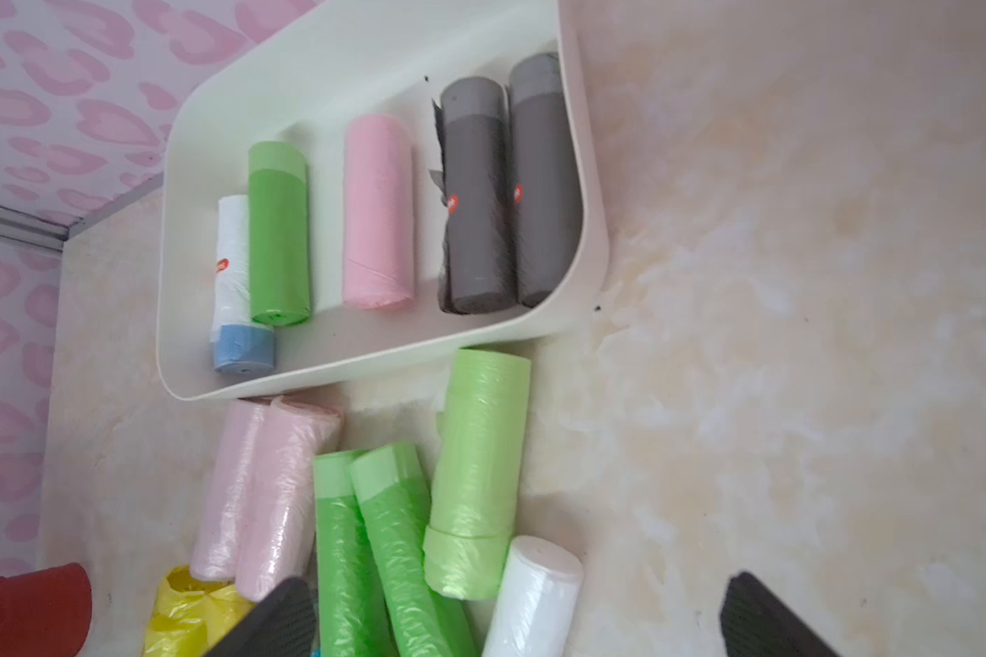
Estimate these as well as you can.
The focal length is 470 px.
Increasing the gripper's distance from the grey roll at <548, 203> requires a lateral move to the left.
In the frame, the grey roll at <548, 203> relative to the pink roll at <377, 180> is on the right.
